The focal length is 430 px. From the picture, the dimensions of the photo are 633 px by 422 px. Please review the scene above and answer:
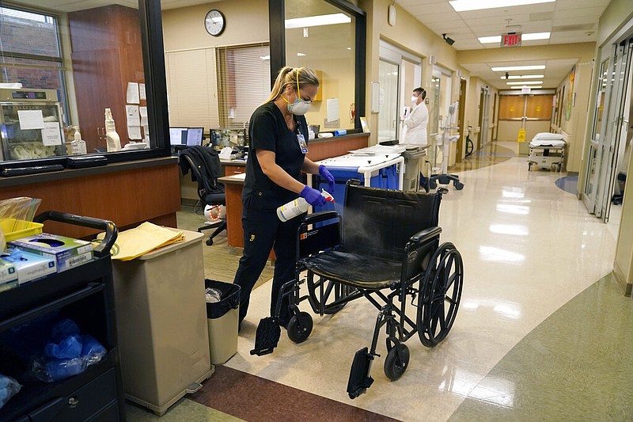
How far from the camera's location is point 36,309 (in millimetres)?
1325

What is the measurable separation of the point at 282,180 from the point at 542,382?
1.64 m

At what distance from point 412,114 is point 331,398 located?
17.6ft

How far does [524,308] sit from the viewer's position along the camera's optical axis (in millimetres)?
2977

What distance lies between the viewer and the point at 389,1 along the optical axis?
5574 millimetres

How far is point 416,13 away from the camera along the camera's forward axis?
6.43 metres

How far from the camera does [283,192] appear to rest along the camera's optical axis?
2387 mm

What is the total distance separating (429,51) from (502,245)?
181 inches

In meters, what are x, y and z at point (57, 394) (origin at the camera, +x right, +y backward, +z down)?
(-0.84, -1.40, 0.59)

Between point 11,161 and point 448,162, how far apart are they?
9583 millimetres

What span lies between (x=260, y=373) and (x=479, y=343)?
128cm

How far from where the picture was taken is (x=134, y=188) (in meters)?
2.32

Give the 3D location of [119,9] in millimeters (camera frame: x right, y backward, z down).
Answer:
(-1164, -2562, -1189)

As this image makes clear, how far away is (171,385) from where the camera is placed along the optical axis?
6.42ft

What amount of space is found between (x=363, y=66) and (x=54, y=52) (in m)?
3.66

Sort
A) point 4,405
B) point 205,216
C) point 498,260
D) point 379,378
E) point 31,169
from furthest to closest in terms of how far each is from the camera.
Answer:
point 205,216 > point 498,260 > point 379,378 > point 31,169 > point 4,405

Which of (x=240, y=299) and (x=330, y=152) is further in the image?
(x=330, y=152)

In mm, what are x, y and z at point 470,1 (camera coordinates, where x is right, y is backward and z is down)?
(2056, -5809, -2791)

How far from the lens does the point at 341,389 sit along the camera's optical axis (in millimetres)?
2107

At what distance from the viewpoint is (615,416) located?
1912 mm

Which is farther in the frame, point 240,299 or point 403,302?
point 240,299

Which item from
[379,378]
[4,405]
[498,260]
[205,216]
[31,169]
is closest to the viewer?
[4,405]

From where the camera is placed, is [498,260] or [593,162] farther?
[593,162]
